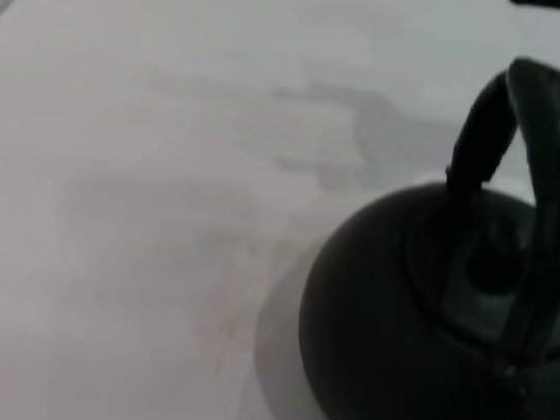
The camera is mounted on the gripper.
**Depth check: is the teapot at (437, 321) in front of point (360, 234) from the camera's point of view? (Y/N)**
Y

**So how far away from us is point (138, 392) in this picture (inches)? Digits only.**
10.7

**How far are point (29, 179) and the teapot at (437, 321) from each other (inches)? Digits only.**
9.3

